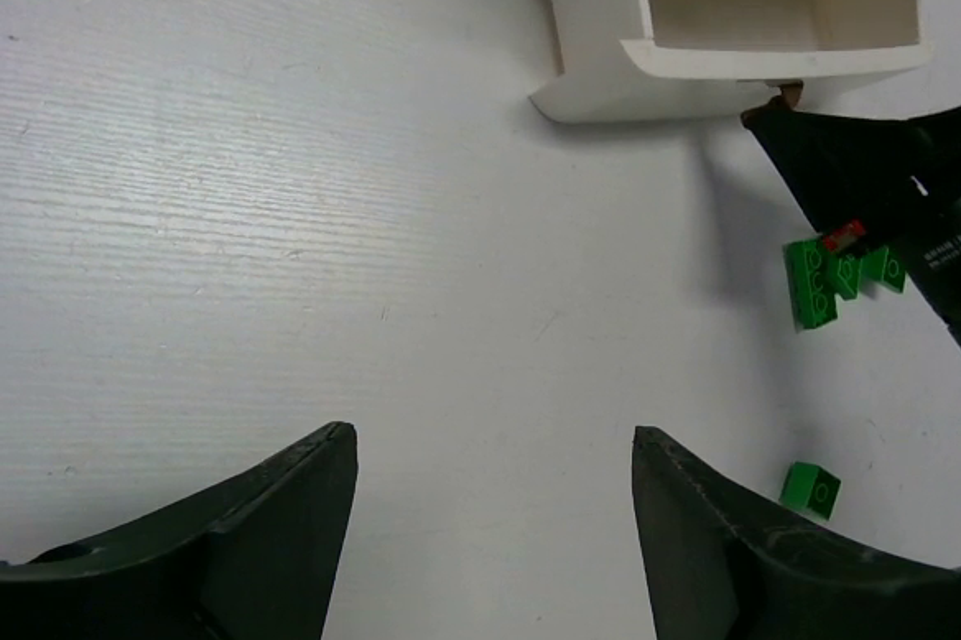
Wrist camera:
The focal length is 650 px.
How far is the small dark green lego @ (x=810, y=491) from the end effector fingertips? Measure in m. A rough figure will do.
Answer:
The gap is 0.38 metres.
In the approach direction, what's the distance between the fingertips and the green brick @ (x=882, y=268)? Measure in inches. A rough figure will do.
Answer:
Looks like 11 inches.
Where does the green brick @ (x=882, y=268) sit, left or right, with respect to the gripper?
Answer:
It's right for the green brick @ (x=882, y=268).
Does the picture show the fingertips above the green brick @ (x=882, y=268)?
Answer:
No.
